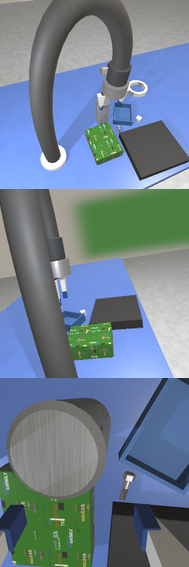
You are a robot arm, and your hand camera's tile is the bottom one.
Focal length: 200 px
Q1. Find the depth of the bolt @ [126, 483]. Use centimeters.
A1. 23.7cm

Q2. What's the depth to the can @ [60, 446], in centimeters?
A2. 9.9cm

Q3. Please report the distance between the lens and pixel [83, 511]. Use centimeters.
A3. 21.7cm

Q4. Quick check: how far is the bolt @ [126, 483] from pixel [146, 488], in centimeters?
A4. 2.9cm

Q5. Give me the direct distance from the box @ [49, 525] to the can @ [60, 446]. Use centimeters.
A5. 15.1cm

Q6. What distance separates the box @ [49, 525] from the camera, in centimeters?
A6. 22.7cm

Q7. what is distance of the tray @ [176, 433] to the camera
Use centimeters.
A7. 21.8cm

